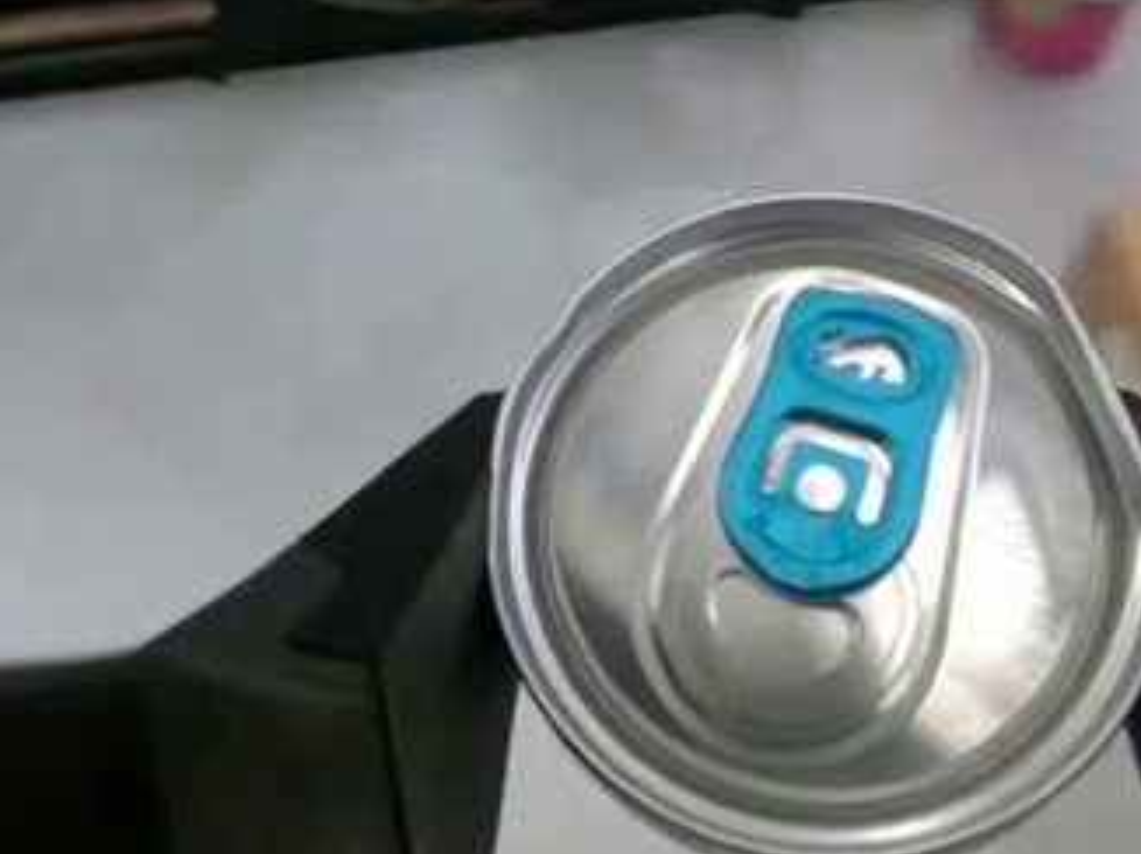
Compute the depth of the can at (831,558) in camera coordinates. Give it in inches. 3.4
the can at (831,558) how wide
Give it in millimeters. 50
